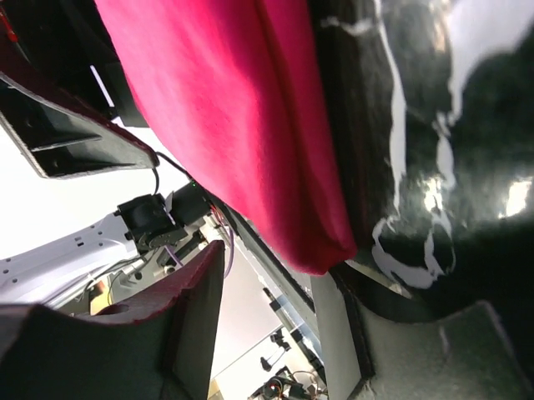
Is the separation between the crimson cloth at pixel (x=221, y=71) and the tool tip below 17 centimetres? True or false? true
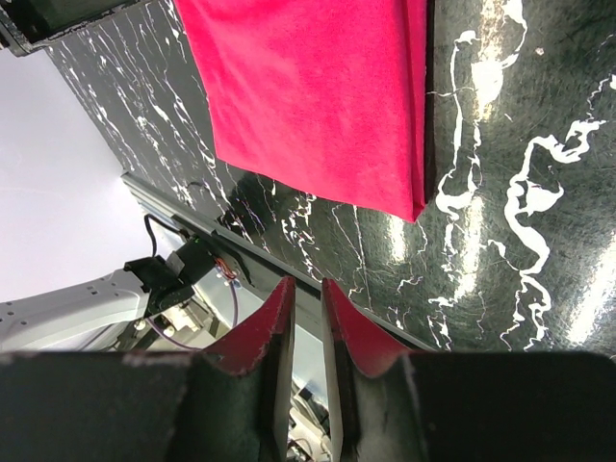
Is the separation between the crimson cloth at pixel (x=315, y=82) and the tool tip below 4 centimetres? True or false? false
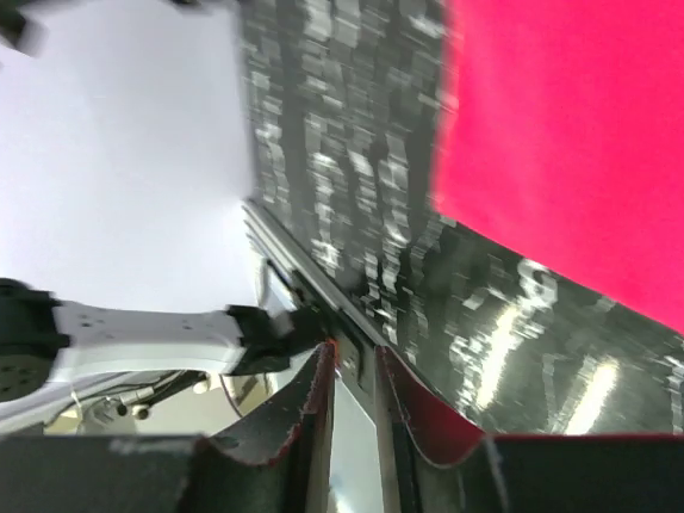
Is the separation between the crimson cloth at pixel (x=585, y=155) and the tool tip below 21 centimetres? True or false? true
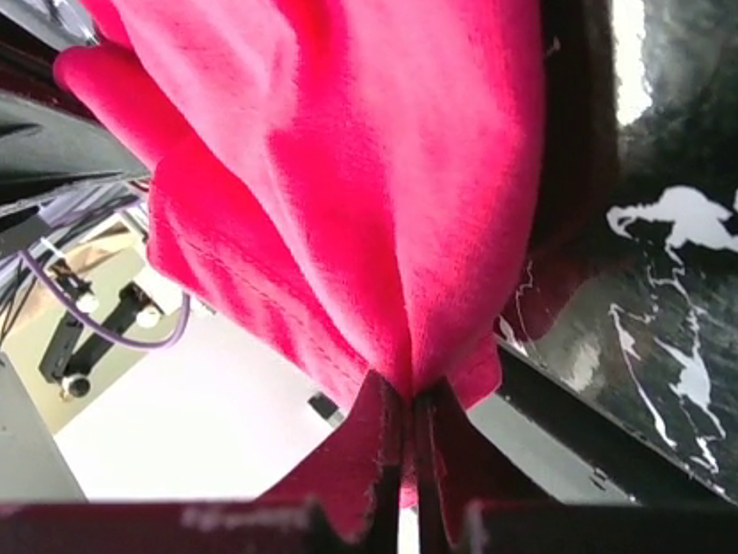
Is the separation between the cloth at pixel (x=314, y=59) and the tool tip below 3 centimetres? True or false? false
